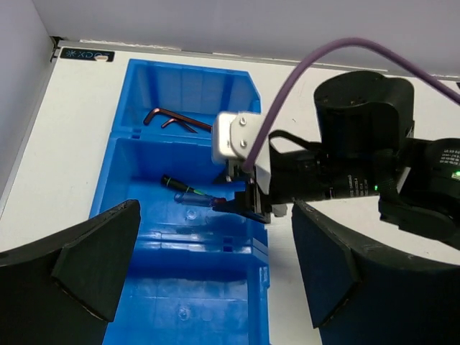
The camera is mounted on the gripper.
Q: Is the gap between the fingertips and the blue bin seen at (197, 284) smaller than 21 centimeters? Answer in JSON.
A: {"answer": false}
